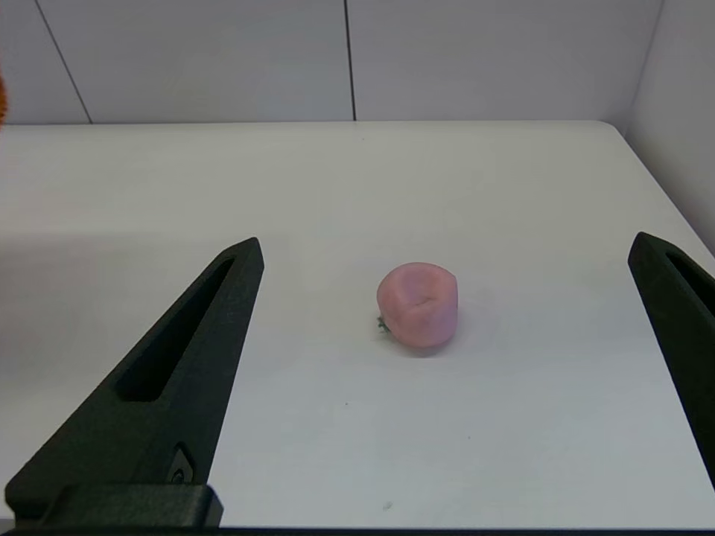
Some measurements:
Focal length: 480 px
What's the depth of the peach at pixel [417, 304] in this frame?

345 mm

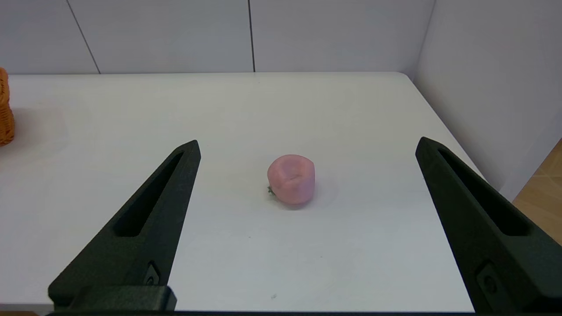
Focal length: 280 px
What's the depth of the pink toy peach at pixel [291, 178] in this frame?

345 mm

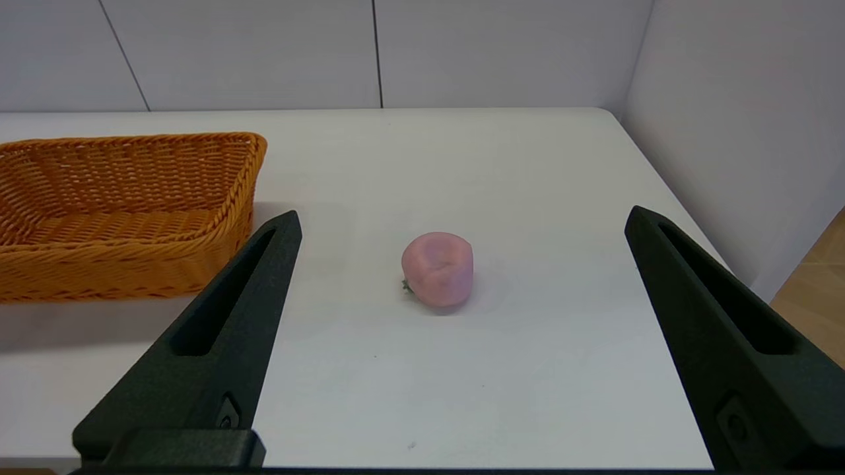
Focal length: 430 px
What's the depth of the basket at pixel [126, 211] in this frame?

481 mm

